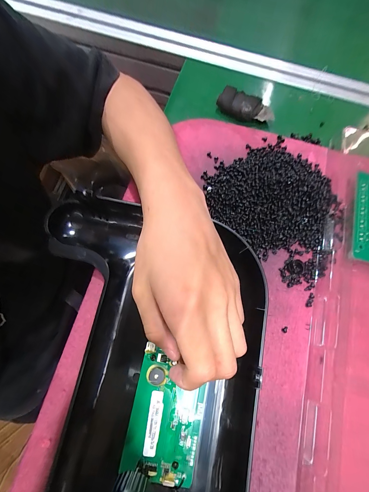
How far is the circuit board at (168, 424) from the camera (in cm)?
19.1
